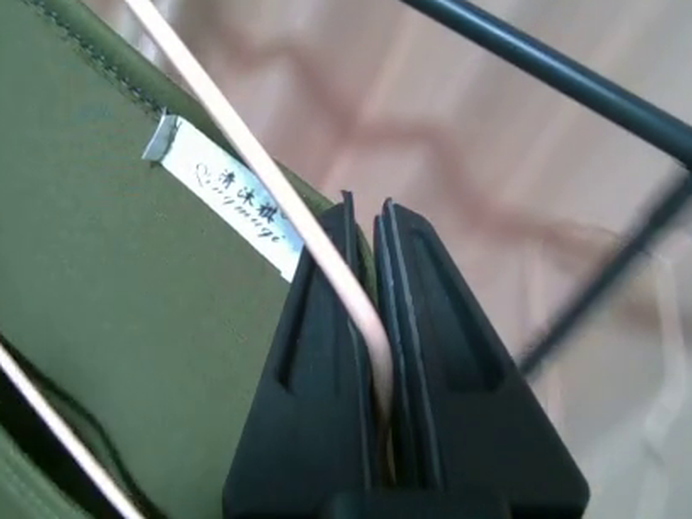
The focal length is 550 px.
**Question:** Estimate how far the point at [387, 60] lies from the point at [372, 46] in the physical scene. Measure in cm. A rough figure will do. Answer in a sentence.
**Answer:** It comes to 2 cm.

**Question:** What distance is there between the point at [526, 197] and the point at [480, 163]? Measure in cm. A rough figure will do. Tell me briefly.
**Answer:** Estimated: 6 cm.

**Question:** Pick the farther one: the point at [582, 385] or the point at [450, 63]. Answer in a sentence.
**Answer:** The point at [582, 385] is further away.

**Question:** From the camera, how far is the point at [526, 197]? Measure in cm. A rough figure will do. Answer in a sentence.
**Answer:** The camera is 62 cm from the point at [526, 197].

